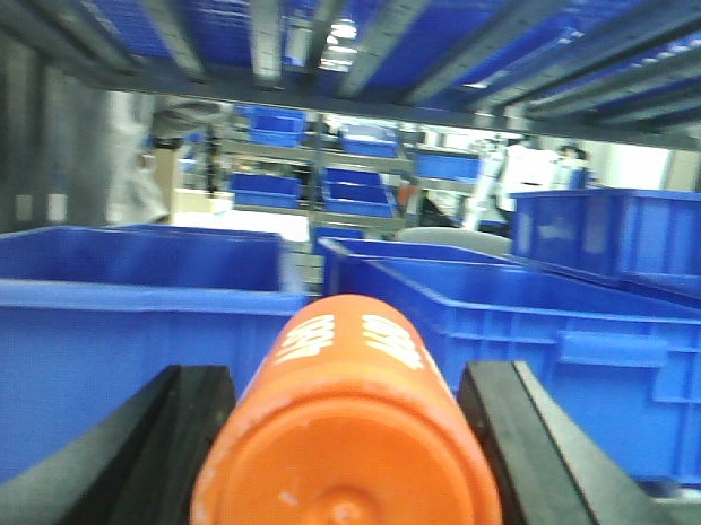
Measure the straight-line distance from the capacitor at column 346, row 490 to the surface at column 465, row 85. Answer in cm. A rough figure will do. 119cm
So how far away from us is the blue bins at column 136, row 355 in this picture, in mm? 425mm
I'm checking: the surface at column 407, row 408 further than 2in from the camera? yes
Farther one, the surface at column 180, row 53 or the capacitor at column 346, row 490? the surface at column 180, row 53
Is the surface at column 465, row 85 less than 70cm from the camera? no
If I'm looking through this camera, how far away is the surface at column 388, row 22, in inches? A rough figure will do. 29in
